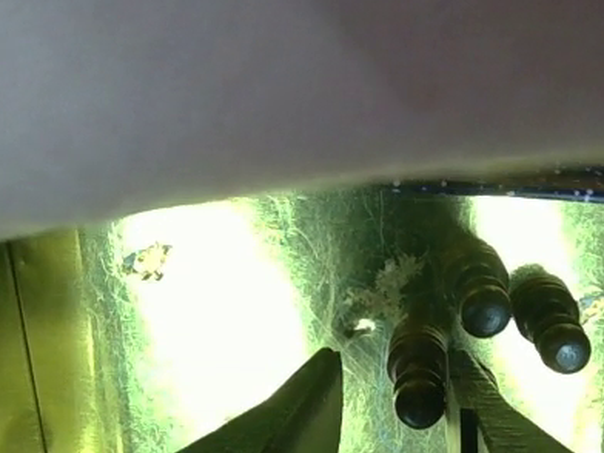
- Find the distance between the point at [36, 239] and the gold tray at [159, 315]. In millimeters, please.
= 32
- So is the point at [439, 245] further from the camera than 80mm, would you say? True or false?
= True
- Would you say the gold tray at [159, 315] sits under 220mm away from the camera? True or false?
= True
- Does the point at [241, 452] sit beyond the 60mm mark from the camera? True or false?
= True
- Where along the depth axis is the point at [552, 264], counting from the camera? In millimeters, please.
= 152
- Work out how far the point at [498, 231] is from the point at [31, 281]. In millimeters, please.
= 111
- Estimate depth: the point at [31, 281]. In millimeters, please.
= 169
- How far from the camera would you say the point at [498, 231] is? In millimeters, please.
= 152
